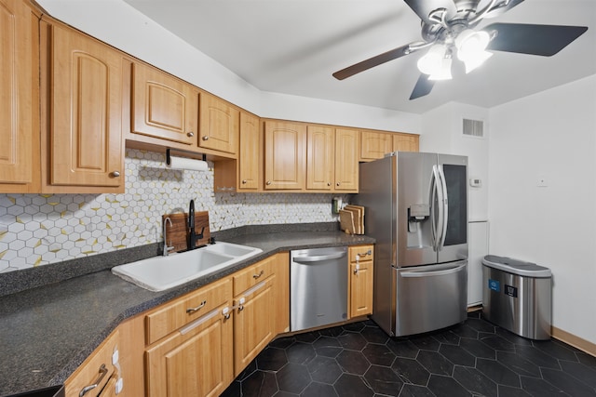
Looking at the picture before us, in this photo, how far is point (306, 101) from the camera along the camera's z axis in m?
2.39

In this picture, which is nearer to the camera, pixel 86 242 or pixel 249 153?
pixel 86 242

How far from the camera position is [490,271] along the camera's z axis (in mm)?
2348

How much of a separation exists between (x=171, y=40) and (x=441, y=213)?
256 cm

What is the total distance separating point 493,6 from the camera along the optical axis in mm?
892

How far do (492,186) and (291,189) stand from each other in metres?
2.40

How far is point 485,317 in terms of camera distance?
238 cm

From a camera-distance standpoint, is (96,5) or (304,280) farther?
(304,280)

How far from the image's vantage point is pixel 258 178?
7.25ft

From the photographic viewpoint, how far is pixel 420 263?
6.71ft

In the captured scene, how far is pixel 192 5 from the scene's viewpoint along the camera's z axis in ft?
4.08

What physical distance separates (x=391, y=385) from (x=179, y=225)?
1.95m

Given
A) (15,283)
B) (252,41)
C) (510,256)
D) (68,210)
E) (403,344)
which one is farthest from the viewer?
(510,256)

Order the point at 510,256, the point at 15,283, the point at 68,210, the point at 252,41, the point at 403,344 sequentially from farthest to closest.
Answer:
the point at 510,256, the point at 403,344, the point at 252,41, the point at 68,210, the point at 15,283

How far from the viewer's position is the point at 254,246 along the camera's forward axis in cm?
188

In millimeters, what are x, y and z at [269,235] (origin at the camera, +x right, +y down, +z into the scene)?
(-310, 407, 2393)

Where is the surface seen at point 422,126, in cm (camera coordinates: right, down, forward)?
(162, -93, 285)

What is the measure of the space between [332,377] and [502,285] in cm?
197

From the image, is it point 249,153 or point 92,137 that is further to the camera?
point 249,153

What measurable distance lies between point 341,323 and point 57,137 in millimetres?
2528

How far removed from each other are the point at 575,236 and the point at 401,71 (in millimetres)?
2178

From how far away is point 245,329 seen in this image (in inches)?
60.0

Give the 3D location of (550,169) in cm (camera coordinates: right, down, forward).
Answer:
(247, -28, 214)
